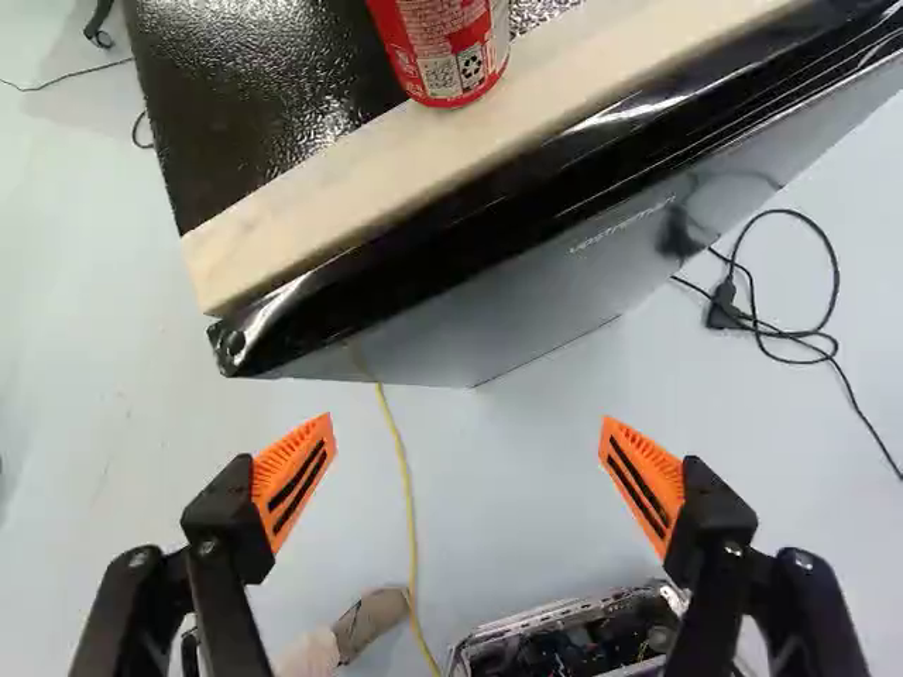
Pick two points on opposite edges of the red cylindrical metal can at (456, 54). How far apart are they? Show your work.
Real size ≈ 5.4 cm
Opposite edges: (387, 54), (507, 54)
Size in the image = 507 - 387 = 120 px
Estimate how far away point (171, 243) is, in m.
1.159
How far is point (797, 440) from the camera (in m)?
0.814
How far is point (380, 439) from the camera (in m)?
0.962
